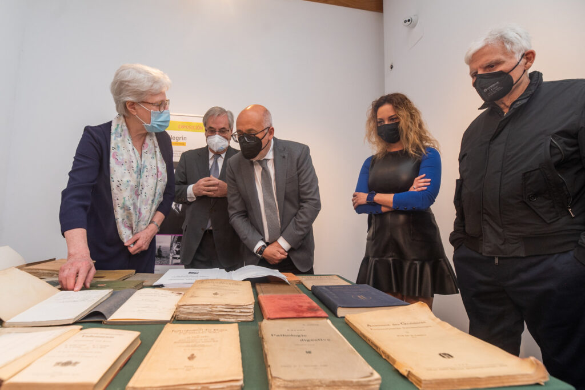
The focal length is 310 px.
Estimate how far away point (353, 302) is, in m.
1.036
